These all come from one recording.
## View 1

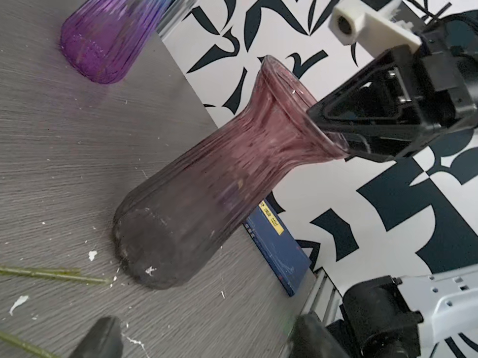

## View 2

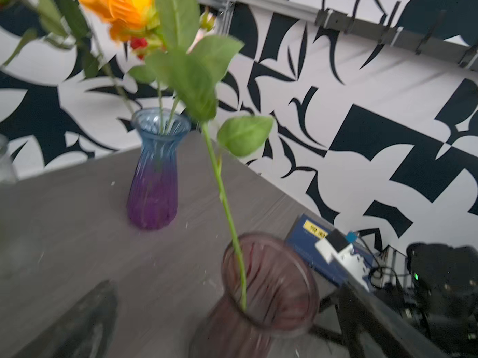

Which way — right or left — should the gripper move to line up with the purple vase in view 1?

Left.

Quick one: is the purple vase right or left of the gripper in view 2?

Left.

